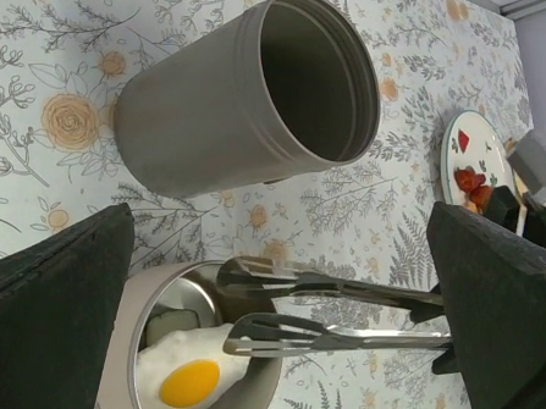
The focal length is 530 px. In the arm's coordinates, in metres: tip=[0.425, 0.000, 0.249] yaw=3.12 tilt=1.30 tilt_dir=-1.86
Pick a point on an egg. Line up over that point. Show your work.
Egg: pixel (189, 371)
Going straight down, the gripper lands at: (12, 271)
Offset right in the image ~ 0.099 m
Offset up in the image ~ -0.057 m
Image right, in the arm's axes = (cos(yaw), sin(yaw)) = (cos(3.12), sin(3.12)) = (-1.000, 0.022)
Image up, in the arm's axes = (-sin(yaw), cos(yaw)) = (-0.022, -1.000)
Move = offset right * image right + offset up * image up = 0.099 * (-1.000, 0.022) + (-0.057) * (-0.022, -1.000) = (-0.098, 0.059) m
Target = tip + move = (0.425, 0.000) + (-0.098, 0.059) = (0.327, 0.059) m
Length of the move = sqrt((-0.098)**2 + 0.059**2) = 0.114 m
Already lined up (within 0.02 m)? 0.114 >= 0.02, so no
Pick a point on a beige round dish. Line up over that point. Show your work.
Beige round dish: pixel (247, 402)
Going straight down, the gripper lands at: (12, 271)
Offset right in the image ~ 0.146 m
Offset up in the image ~ -0.078 m
Image right, in the arm's axes = (cos(yaw), sin(yaw)) = (cos(3.12), sin(3.12)) = (-1.000, 0.022)
Image up, in the arm's axes = (-sin(yaw), cos(yaw)) = (-0.022, -1.000)
Move = offset right * image right + offset up * image up = 0.146 * (-1.000, 0.022) + (-0.078) * (-0.022, -1.000) = (-0.144, 0.081) m
Target = tip + move = (0.425, 0.000) + (-0.144, 0.081) = (0.281, 0.081) m
Length of the move = sqrt((-0.144)**2 + 0.081**2) = 0.165 m
Already lined up (within 0.02 m)? 0.165 >= 0.02, so no
